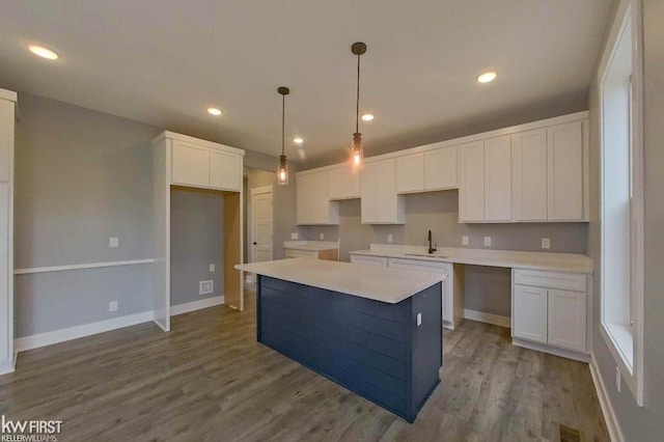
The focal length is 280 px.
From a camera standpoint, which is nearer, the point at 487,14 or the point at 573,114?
the point at 487,14

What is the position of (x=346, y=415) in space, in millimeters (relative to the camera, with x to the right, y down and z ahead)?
(98, 1367, 1992)

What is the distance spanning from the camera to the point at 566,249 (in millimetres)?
3207

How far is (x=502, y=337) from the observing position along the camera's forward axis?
3.28m

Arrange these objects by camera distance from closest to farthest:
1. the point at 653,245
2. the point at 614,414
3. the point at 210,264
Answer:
the point at 653,245, the point at 614,414, the point at 210,264

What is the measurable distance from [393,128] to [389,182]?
2.65ft

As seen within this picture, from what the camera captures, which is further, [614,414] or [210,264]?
[210,264]

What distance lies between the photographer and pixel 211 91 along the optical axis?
9.70ft

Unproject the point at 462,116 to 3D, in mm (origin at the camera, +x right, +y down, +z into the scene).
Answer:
(1642, -1315, 3576)

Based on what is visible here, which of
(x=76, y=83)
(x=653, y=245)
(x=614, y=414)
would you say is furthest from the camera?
(x=76, y=83)

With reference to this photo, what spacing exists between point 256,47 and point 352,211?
3434 mm

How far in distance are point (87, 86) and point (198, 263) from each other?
2572mm

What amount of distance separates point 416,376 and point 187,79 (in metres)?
3.23

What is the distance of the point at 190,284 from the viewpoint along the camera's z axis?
14.2 feet

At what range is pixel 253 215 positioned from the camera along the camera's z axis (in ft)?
21.0

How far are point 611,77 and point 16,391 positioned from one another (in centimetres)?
509

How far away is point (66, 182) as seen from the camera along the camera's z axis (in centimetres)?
324

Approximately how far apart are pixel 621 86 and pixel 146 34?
344cm

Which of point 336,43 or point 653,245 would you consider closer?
point 653,245

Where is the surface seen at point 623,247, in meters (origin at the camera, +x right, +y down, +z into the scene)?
(2.06, 0.19, 2.01)

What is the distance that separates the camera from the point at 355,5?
1.79m

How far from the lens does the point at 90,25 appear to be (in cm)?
199

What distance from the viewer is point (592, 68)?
2510 millimetres
